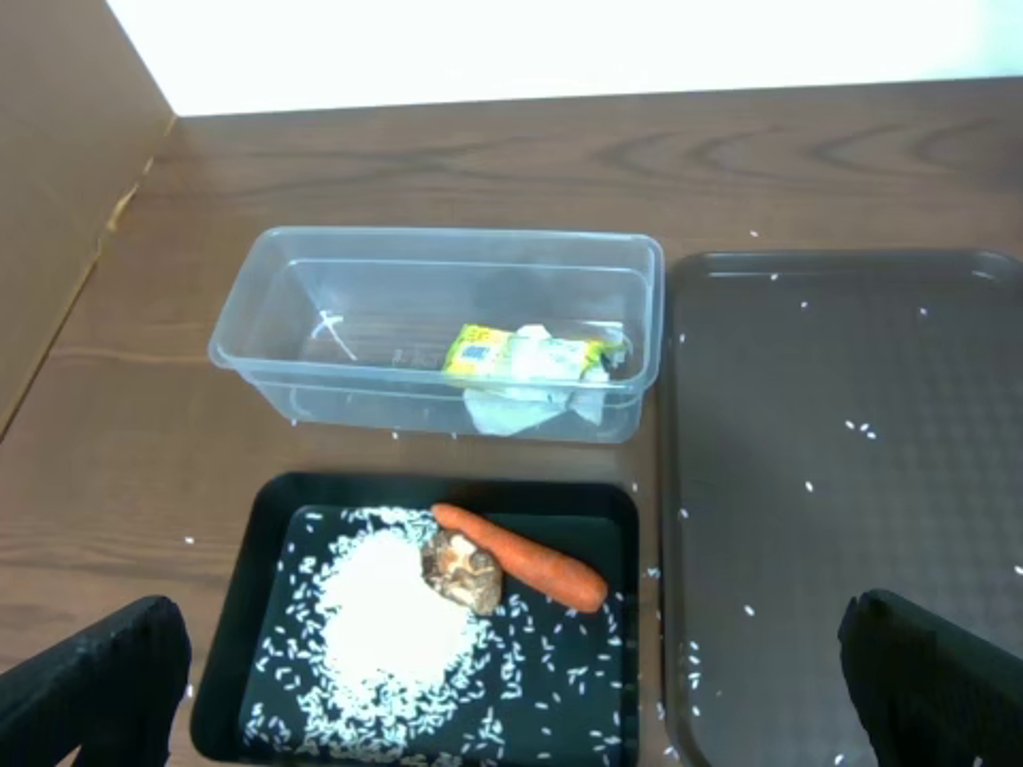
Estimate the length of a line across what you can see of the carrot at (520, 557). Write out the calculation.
Physical size ≈ 13.0 cm
Edge pixels: (436, 515), (603, 599)
Apparent size = sqrt((603 - 436)^2 + (599 - 515)^2) = 187 px
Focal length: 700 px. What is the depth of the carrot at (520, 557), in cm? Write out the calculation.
Distance from the camera = focal length * physical size / apparent size = 700 * 13.0 / 187 = 48.7 cm
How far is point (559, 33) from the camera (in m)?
0.70
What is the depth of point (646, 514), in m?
0.49
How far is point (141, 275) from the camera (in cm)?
68.9
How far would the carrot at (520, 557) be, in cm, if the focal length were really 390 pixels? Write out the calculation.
Distance from the camera = focal length * physical size / apparent size = 390 * 13.0 / 187 = 27.1 cm
